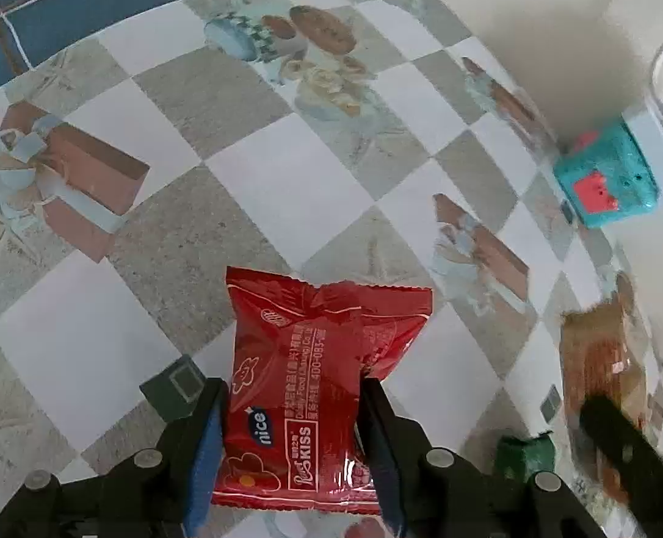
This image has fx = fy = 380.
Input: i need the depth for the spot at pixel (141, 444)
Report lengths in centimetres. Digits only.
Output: 12.2
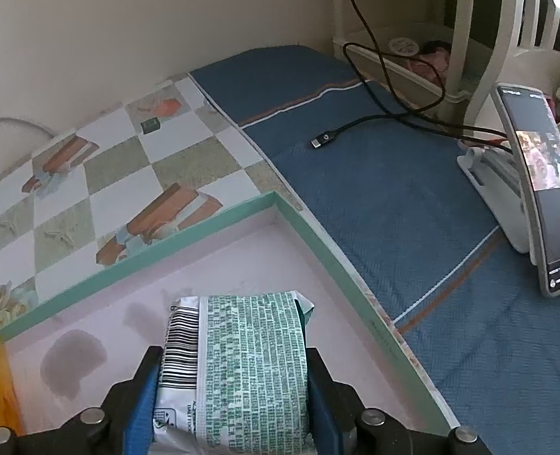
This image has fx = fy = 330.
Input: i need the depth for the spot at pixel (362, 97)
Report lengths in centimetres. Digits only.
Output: 33.9
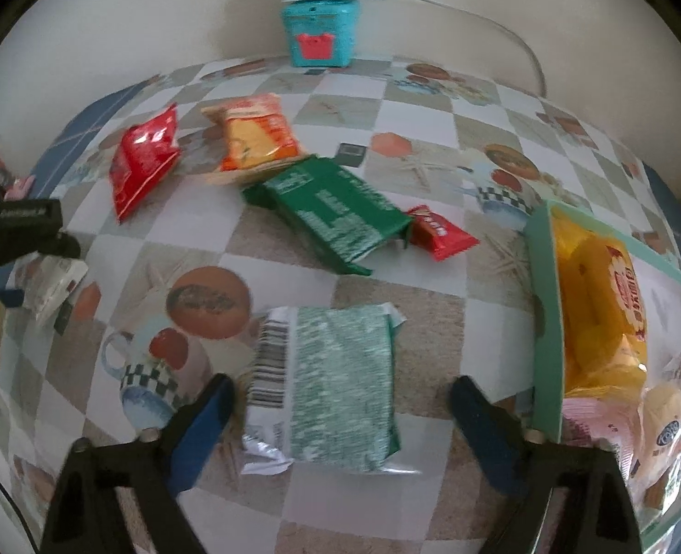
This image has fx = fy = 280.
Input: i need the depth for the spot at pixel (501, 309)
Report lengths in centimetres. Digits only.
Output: 13.2
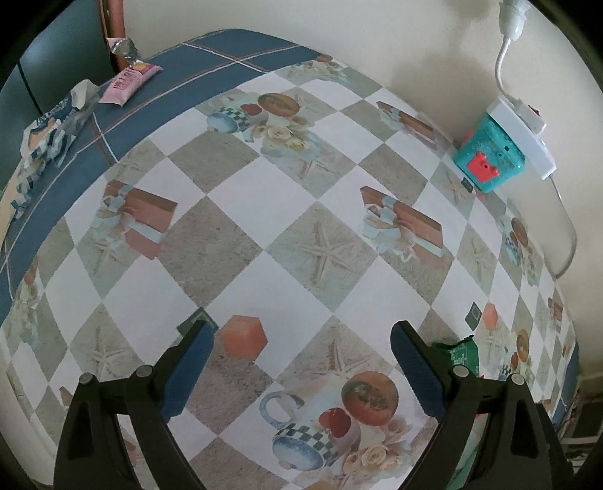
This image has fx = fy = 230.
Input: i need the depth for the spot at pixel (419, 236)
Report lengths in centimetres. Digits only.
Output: 19.3
